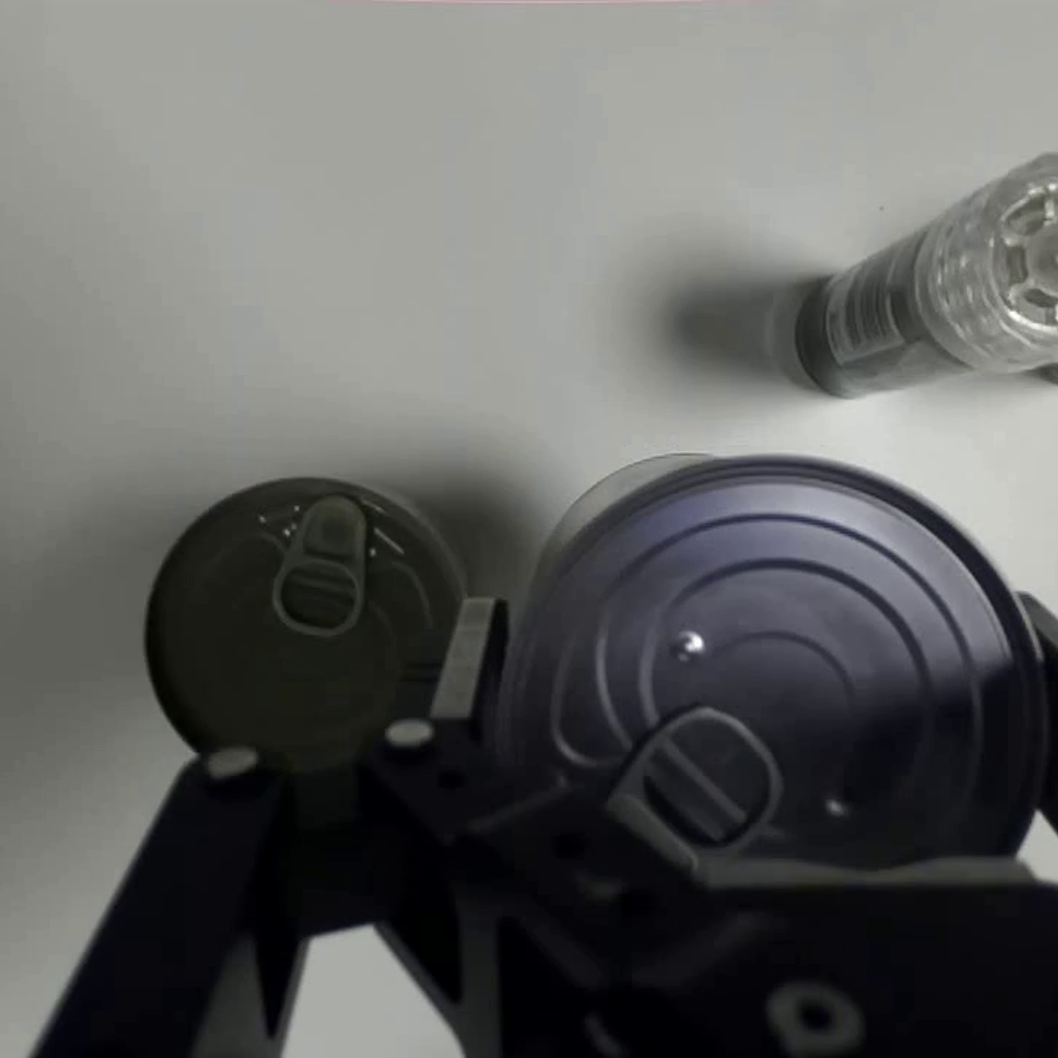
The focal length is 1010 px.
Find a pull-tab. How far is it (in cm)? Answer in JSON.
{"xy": [701, 786], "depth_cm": 14.7}
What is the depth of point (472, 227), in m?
0.338
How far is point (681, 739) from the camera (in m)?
0.148
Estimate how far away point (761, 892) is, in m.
0.089
